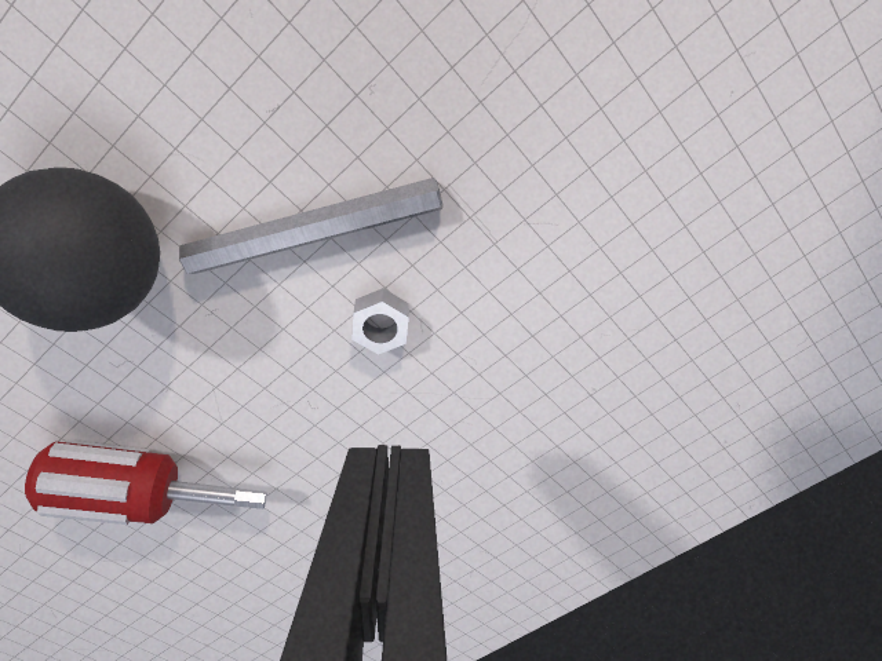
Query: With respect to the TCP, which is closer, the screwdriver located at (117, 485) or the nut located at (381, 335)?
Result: nut
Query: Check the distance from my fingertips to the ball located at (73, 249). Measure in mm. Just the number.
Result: 84
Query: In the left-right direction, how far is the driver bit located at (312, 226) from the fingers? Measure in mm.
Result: 23 to the left
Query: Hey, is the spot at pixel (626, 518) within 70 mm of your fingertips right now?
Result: No
